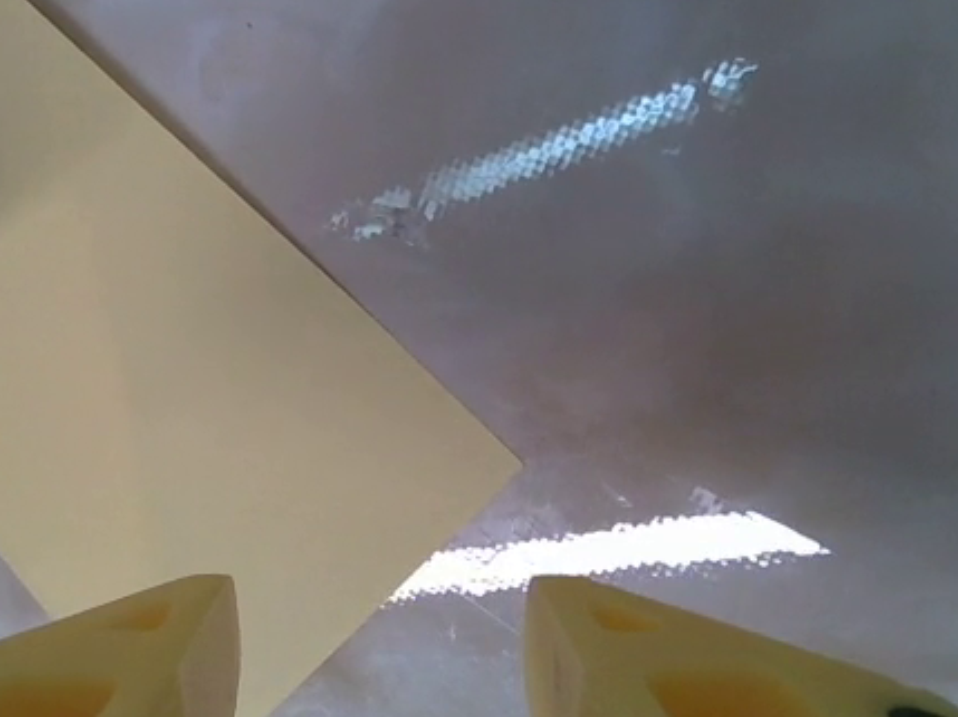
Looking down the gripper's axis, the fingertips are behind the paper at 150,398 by 5.2 centimeters.
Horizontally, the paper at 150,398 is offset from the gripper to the left.
